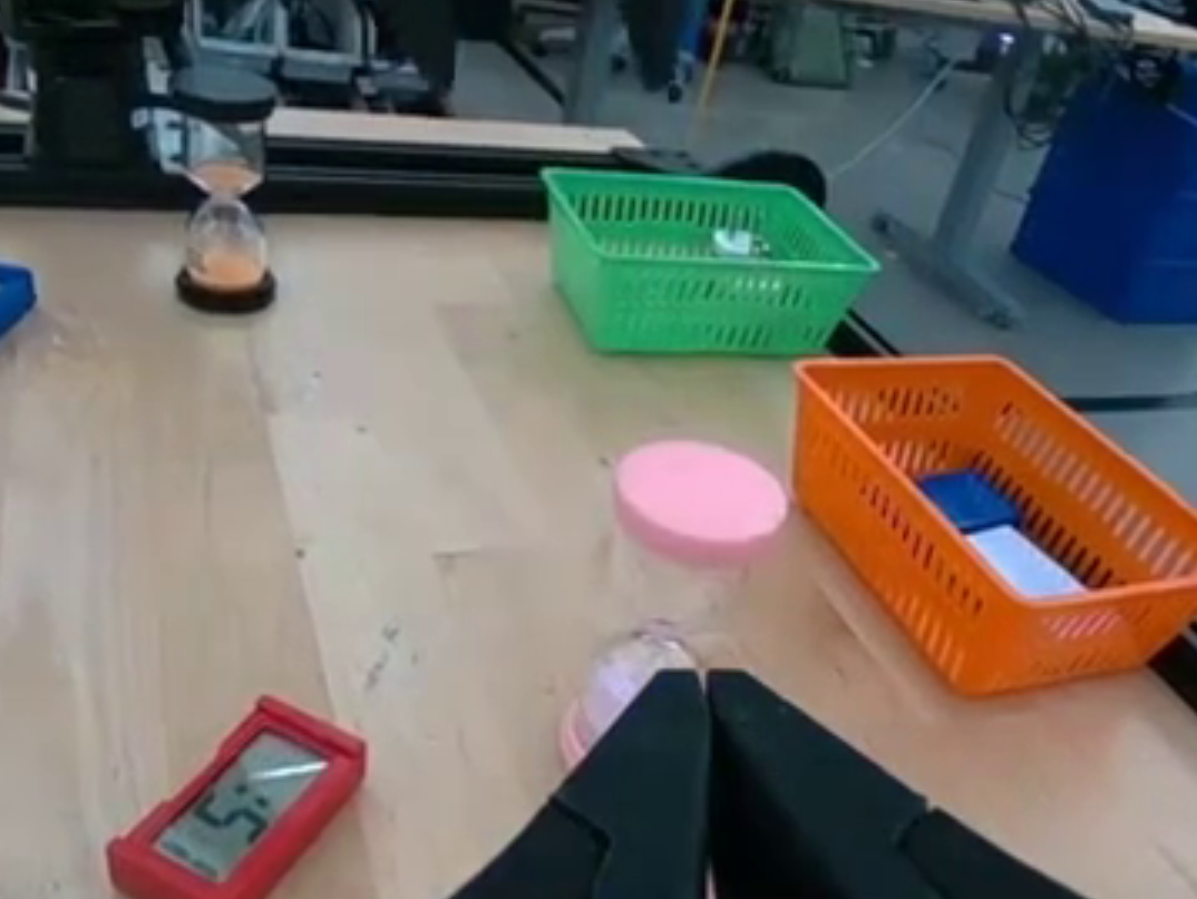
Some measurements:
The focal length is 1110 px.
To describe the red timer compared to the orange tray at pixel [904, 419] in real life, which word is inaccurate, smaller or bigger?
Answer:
bigger
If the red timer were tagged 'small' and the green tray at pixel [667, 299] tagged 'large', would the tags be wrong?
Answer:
no
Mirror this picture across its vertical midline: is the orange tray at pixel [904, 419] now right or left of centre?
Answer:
left
